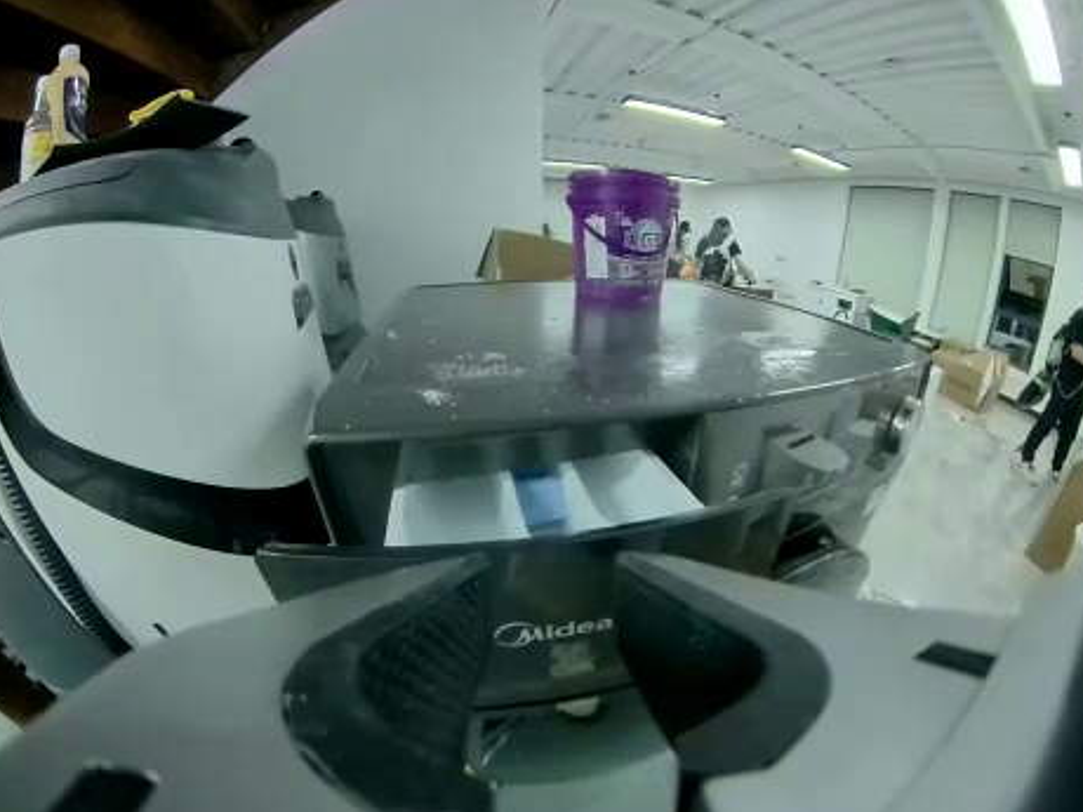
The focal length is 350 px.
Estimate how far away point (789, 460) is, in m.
0.227
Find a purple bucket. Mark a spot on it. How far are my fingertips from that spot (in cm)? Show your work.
Where the fingertips would meet: at (573, 539), depth: about 11.0 cm
Purple bucket: at (625, 208), depth: about 45.4 cm
Ahead = object depth - fingertip depth = 45.4 - 11.0 = 34.4 cm
Right of the fingertips: about 9.6 cm
Down from the fingertips: about -28.5 cm
Total distance = sqrt(ahead^2 + right^2 + down^2) = sqrt(34.4^2 + 9.6^2 + (-28.5)^2) = 45.7 cm
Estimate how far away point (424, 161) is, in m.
1.307
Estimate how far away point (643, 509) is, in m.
0.193
